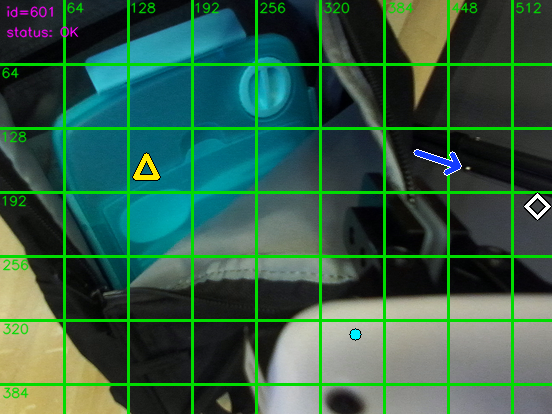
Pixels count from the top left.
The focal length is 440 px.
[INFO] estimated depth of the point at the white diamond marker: 0.60 metres
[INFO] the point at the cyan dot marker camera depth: 0.08 metres
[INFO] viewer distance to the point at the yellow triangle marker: 0.29 metres
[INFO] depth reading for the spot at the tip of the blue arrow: 0.67 metres
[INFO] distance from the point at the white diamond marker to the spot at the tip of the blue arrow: 0.12 metres
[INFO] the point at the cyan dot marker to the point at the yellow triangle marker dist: 0.24 metres
